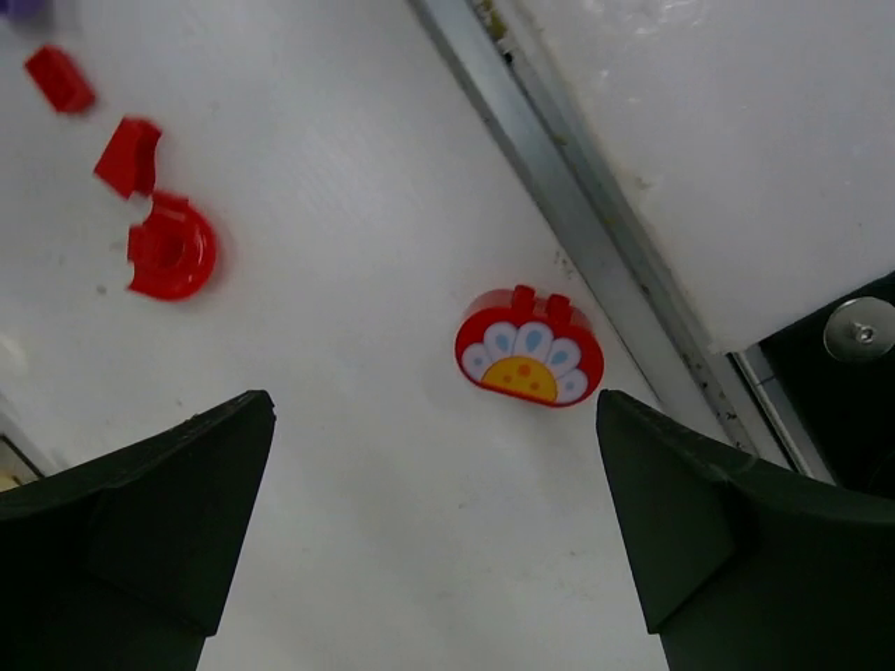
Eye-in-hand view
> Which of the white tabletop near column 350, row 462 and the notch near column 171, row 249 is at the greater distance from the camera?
The farther one is the white tabletop.
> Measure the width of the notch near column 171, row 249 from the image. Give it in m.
0.040 metres
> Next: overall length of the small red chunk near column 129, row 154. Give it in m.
I'd say 0.036 metres.
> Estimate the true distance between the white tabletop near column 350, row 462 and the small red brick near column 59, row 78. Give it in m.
approx 0.223 metres
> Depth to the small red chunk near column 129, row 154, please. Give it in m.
0.241 metres.
